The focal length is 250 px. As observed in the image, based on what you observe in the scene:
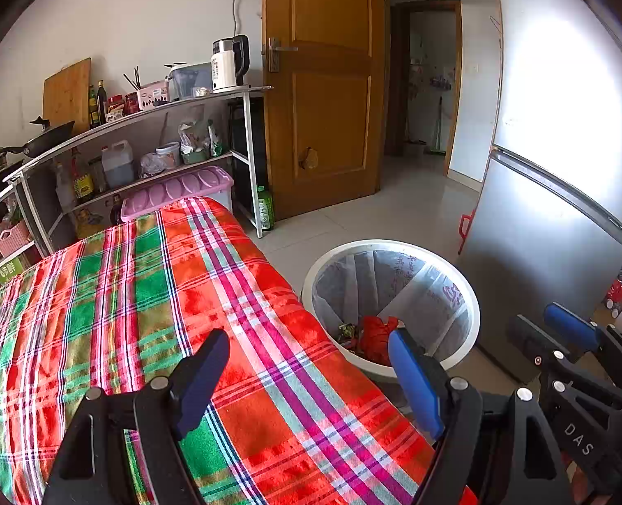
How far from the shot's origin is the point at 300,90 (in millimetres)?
1033

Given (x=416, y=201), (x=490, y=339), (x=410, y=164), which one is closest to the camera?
(x=490, y=339)

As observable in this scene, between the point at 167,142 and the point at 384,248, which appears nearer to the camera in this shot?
the point at 384,248

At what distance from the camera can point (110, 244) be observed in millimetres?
318

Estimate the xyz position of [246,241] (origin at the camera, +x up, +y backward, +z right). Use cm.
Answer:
(1.5, -32.8, -8.6)

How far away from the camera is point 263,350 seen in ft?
0.628

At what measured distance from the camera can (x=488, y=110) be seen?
155.9cm

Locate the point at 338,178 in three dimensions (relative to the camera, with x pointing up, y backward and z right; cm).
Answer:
(43.7, -144.2, 16.1)

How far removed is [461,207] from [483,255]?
1273 millimetres

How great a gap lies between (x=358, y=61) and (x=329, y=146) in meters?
0.540

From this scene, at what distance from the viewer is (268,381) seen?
0.557 ft

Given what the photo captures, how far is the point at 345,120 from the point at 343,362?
1.364 metres

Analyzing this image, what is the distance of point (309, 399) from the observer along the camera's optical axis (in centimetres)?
15.9

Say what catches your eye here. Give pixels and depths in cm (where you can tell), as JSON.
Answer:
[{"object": "wooden door", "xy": [320, 97], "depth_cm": 110.6}, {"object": "pink-lidded box", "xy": [176, 191], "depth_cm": 98.7}, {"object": "bin", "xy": [455, 281], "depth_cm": 33.2}, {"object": "metal shelf rack", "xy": [147, 117]}]

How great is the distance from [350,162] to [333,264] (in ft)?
3.985

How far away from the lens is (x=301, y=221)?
1.382 m

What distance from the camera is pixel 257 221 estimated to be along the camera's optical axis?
1.206 m

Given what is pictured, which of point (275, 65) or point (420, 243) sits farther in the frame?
point (420, 243)
